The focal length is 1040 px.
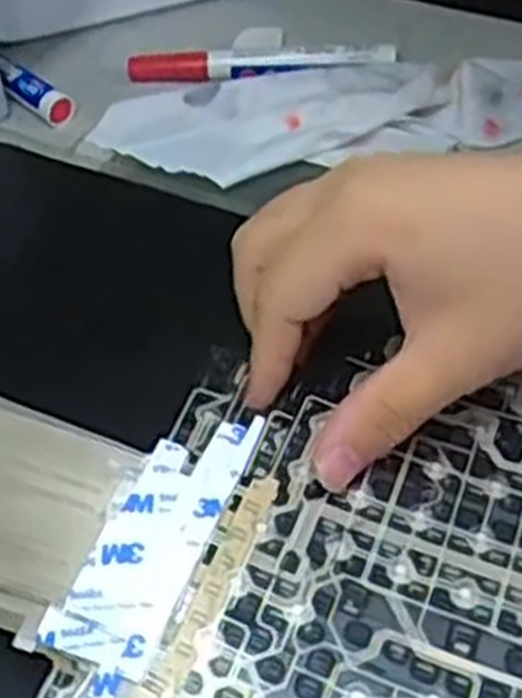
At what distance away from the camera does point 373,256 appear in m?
0.310

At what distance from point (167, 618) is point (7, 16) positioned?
0.388m

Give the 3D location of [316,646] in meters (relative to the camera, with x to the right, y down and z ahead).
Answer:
(0.015, 0.081, 0.301)

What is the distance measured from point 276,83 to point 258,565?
296 millimetres

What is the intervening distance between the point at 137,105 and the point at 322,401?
0.243 m

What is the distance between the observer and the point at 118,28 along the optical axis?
23.04 inches

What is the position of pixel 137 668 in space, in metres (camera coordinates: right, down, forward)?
(-0.034, 0.086, 0.295)

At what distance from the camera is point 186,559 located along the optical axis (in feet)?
1.030

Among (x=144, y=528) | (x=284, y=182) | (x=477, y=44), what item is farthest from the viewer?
(x=477, y=44)

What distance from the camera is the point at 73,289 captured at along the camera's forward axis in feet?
1.791

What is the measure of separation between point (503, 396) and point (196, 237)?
190 millimetres

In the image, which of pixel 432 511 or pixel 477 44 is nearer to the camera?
pixel 432 511

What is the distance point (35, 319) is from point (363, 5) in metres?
0.267

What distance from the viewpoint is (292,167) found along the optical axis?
1.622 ft

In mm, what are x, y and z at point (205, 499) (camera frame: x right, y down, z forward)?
(-17, 45, 325)

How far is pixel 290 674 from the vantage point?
0.296 meters

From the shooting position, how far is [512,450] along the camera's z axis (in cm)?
34.2

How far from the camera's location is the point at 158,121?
0.516 meters

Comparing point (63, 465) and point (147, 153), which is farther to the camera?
point (147, 153)

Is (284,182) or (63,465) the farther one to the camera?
(284,182)

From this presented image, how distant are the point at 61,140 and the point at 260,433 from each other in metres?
0.244

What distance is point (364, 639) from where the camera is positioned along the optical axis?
0.992ft

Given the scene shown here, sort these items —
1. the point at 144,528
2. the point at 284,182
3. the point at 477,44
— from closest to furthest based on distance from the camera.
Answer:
the point at 144,528
the point at 284,182
the point at 477,44
